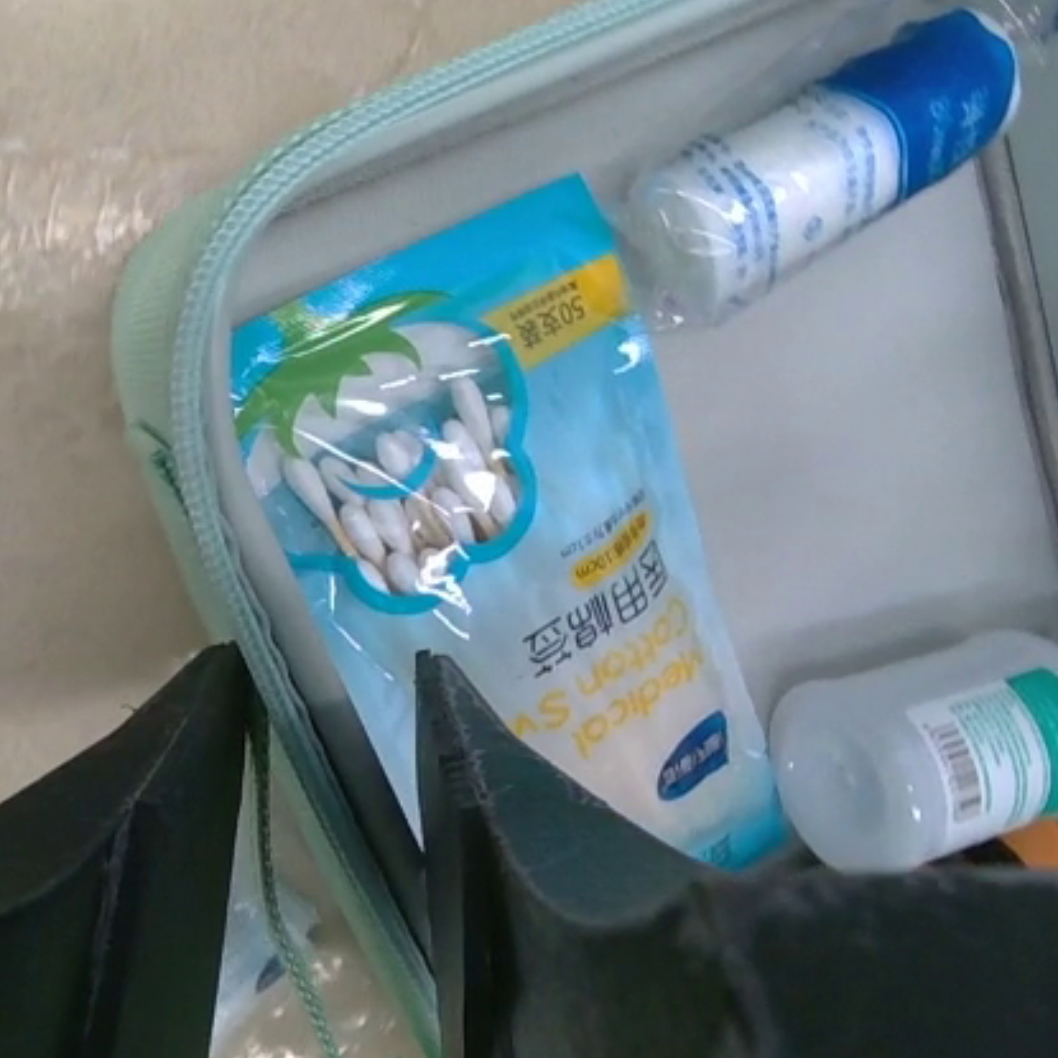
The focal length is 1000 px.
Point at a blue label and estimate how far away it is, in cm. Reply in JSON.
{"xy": [942, 85], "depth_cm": 19.6}
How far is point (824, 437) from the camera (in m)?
0.242
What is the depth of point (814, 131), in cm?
19.3
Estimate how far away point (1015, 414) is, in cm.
26.0
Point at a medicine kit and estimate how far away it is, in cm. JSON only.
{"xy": [676, 365], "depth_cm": 22.2}
